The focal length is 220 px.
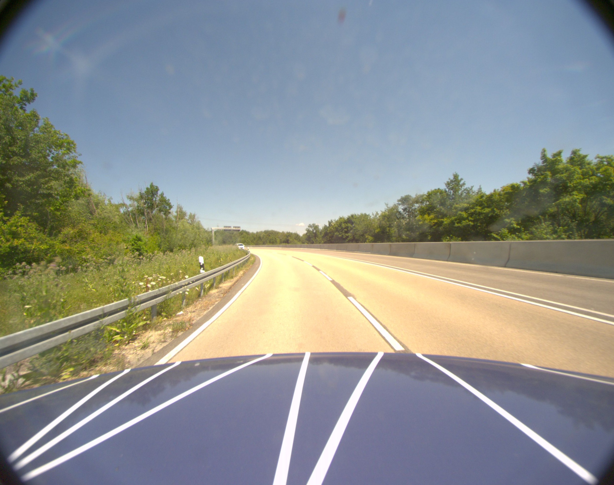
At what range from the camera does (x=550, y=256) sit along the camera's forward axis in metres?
8.13

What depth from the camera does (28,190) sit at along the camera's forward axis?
11.4 metres

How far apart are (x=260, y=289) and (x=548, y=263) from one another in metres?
11.0

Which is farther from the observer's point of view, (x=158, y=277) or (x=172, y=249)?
(x=172, y=249)

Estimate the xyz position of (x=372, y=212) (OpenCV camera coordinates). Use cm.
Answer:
(1469, -745, 4902)

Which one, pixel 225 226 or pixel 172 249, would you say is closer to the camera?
pixel 172 249

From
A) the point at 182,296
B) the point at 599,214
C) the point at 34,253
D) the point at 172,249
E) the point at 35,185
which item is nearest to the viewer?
the point at 182,296

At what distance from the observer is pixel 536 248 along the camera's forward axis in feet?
28.3

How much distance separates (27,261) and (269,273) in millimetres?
10203

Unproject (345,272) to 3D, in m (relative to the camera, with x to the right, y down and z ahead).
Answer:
(1.99, 1.47, 11.45)

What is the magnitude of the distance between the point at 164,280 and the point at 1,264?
20.2 ft

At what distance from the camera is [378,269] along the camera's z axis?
11.6 m

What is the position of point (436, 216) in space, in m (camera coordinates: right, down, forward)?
(16.40, -3.64, 27.56)

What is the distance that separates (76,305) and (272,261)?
627 inches

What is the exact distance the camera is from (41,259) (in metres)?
9.21

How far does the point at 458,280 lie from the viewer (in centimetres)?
798

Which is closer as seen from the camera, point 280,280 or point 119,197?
point 280,280

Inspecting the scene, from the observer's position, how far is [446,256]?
13.4 metres

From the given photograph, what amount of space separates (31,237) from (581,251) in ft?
70.1

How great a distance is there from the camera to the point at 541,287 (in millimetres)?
6342

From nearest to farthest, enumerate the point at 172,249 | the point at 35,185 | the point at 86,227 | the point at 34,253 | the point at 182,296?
the point at 182,296 < the point at 34,253 < the point at 35,185 < the point at 86,227 < the point at 172,249

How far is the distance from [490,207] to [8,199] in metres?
32.8

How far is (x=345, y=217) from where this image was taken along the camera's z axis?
1898 inches
